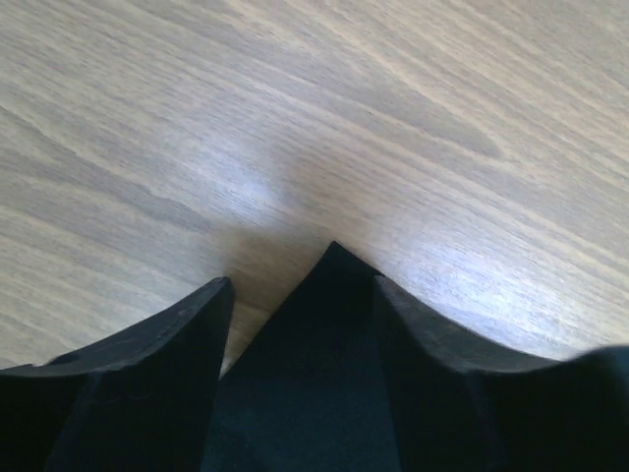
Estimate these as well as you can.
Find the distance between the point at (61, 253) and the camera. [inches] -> Looks like 6 inches.
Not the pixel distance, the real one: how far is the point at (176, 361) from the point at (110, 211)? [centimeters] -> That's roughly 8 centimeters.
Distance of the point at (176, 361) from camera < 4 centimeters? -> no
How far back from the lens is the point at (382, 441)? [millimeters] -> 164 millimeters or so.
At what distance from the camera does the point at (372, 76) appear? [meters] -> That's 0.14 meters.
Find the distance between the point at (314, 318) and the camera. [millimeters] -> Depth: 155 millimeters.
